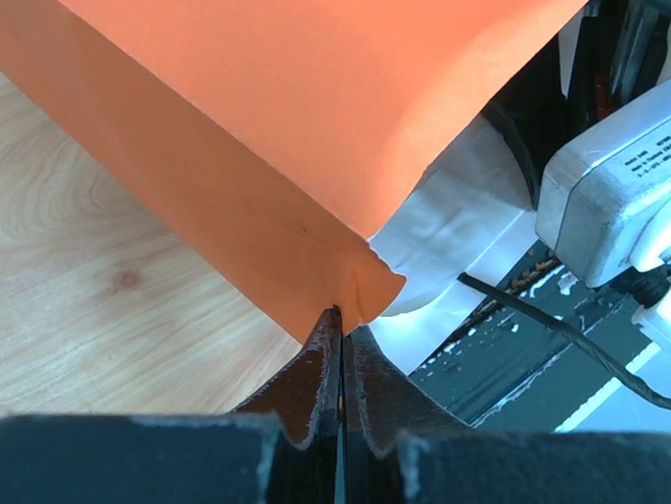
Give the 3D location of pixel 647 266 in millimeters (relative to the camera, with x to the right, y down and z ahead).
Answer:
(82, 4, 132)

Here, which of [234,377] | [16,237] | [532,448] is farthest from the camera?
[234,377]

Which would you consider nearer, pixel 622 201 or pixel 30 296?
pixel 622 201

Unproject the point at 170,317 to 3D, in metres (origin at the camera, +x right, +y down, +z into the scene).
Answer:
(-0.097, 0.039, 0.306)

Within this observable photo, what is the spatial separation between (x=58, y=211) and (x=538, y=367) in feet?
1.20

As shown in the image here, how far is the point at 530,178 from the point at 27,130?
0.842ft

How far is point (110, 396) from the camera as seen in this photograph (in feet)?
0.96

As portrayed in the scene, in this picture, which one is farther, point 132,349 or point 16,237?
point 132,349

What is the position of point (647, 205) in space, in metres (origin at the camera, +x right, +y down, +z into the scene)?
(0.074, -0.011, 0.119)

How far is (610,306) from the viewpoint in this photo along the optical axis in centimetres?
44.6

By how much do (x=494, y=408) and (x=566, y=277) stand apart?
5.08 inches

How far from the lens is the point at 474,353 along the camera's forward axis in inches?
15.50

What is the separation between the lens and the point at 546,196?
138 mm

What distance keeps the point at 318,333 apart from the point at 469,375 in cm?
30.1

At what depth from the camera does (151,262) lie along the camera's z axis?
30.2 centimetres

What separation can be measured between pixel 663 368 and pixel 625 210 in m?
0.45

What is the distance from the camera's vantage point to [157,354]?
0.993 feet

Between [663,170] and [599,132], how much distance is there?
0.061 ft

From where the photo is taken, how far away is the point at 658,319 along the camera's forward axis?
14.6 cm

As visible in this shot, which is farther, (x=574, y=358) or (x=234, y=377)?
(x=574, y=358)

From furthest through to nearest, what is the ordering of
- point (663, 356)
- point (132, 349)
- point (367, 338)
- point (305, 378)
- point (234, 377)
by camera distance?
point (663, 356), point (234, 377), point (132, 349), point (367, 338), point (305, 378)

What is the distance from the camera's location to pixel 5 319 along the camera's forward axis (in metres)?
0.27

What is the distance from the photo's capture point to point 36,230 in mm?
279
